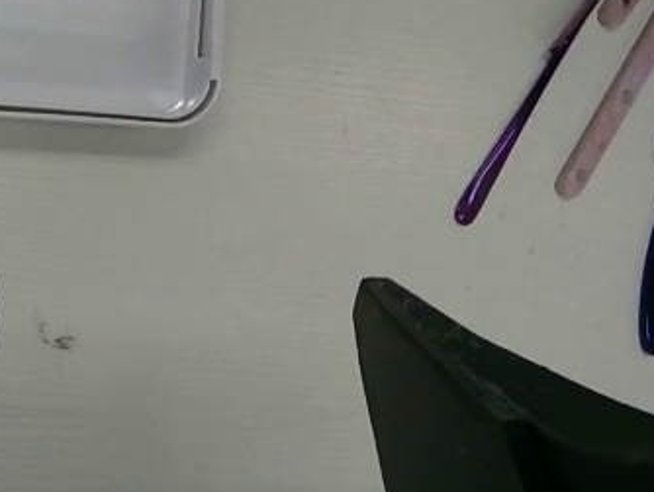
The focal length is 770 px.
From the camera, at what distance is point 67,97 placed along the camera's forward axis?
298 millimetres

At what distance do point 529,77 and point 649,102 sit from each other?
0.07 m

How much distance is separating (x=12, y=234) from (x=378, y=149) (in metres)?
0.17

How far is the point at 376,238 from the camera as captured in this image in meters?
0.37

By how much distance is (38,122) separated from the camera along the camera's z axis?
0.978 feet

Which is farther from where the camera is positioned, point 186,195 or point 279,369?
point 279,369

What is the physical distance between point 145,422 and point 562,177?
235 millimetres

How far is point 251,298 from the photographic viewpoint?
13.61 inches

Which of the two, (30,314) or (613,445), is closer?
(613,445)

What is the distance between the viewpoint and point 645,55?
0.41 m

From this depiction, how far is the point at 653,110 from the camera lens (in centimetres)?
41.7

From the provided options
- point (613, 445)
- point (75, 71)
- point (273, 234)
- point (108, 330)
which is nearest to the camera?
point (613, 445)

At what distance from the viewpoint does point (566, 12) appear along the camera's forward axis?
1.274ft

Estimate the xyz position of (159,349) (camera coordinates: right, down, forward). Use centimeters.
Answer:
(-7.4, 4.6, 33.2)

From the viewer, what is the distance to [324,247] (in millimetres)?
356

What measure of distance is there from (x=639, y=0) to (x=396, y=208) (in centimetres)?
16.4

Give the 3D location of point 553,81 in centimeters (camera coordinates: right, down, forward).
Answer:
(10.9, -8.1, 39.1)

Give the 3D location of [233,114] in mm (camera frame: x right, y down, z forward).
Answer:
(-41, -57, 331)

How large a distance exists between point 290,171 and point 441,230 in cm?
8.2

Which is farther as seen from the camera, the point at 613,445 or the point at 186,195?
the point at 186,195

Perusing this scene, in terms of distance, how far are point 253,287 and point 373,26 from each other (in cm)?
13.0

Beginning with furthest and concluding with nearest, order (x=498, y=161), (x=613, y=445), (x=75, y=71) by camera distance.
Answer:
(x=498, y=161) → (x=75, y=71) → (x=613, y=445)

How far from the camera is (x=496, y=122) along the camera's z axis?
1.252ft
